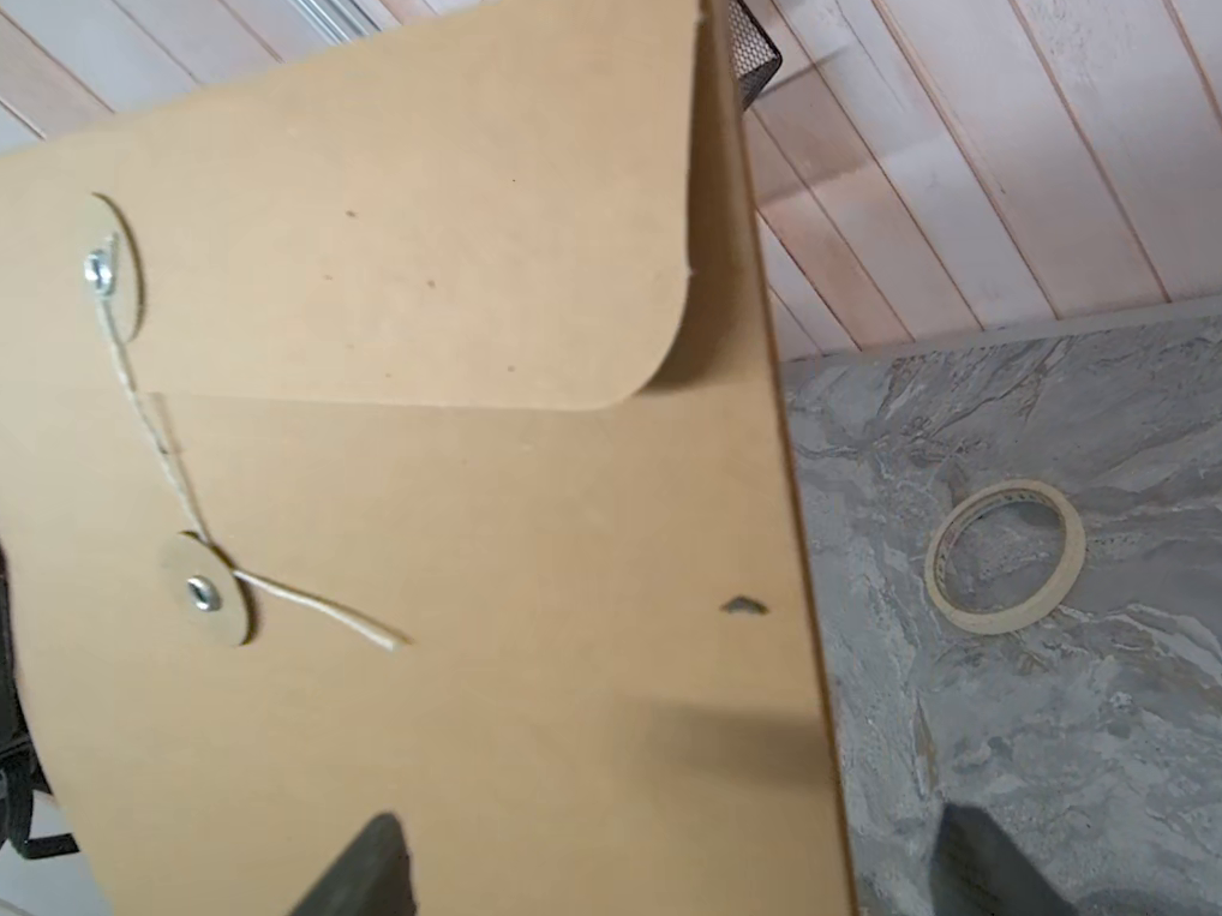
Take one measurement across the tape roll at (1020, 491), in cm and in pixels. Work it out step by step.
Real size ~ 9.4 cm
Opposite edges: (940, 611), (1071, 502)
Size in pixels = sqrt((1071 - 940)**2 + (611 - 502)**2) = 170 px
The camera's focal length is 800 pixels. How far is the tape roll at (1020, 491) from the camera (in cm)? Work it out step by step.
Distance from the camera = focal length * real size / size in pixels = 800 * 9.4 / 170 = 44.2 cm
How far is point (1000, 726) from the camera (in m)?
0.40
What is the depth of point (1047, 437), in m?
0.51
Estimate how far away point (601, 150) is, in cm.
8.4
